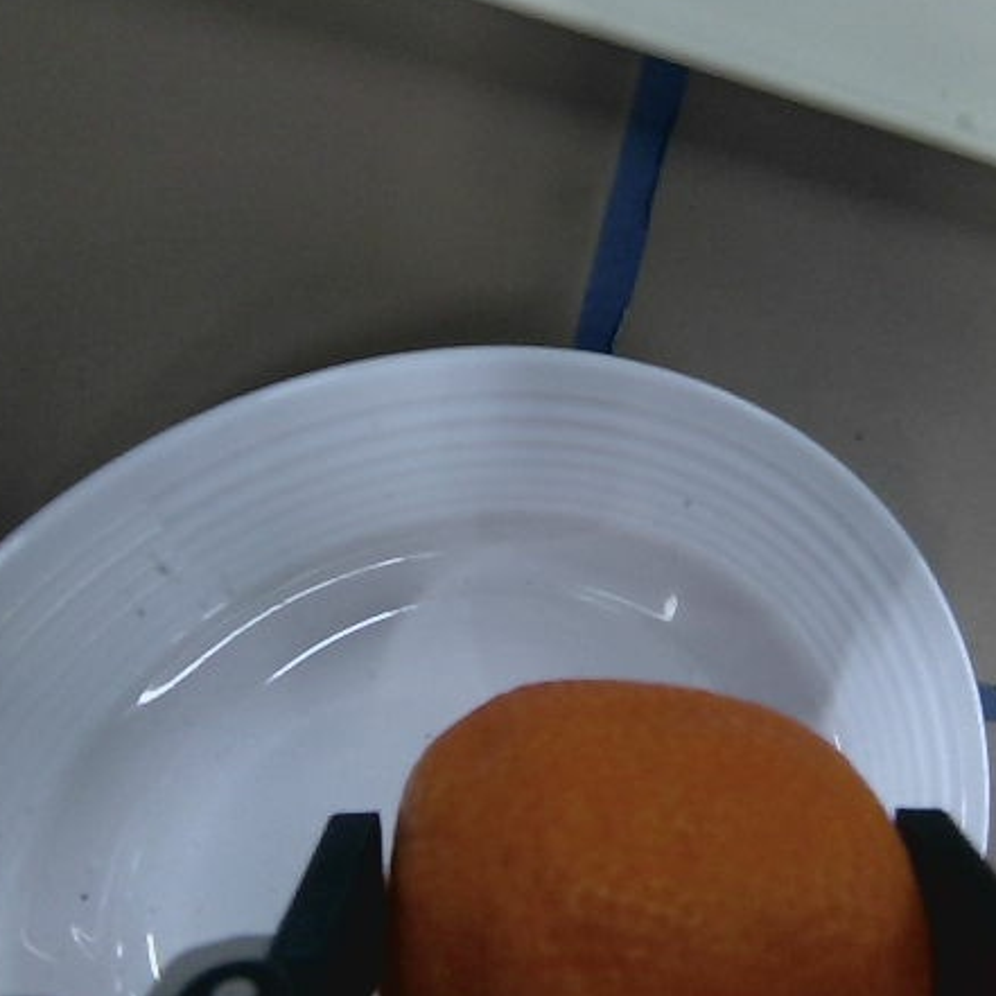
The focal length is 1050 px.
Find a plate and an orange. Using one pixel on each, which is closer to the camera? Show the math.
Plate: at (84, 782), depth ≈ 17.2 cm
Orange: at (642, 850), depth ≈ 12.7 cm
Compare the depths: 12.7 < 17.2
Closer to the camera: orange
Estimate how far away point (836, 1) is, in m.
0.208
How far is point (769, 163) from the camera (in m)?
0.213
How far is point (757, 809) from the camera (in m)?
0.132
